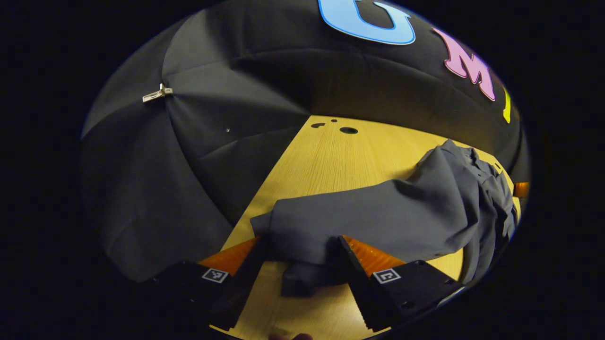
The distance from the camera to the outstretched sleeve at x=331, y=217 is 6in.
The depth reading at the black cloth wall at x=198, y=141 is 13in.
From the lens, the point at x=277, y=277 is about 5in away.
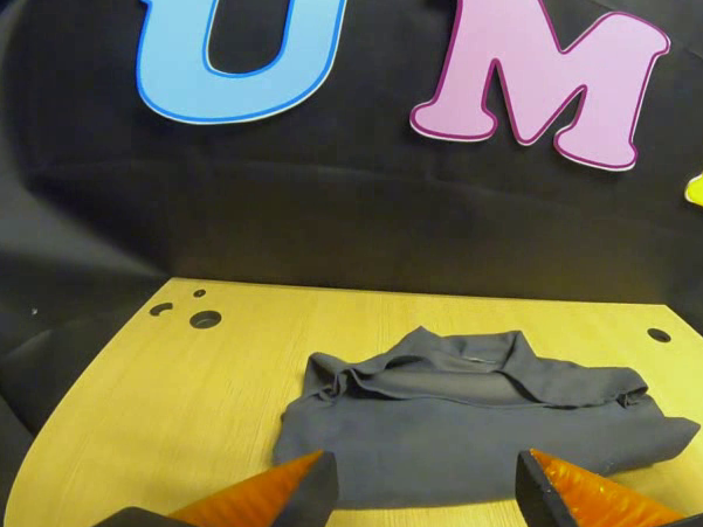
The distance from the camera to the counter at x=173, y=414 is 15in.
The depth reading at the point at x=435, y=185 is 21in.
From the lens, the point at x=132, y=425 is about 14in away.
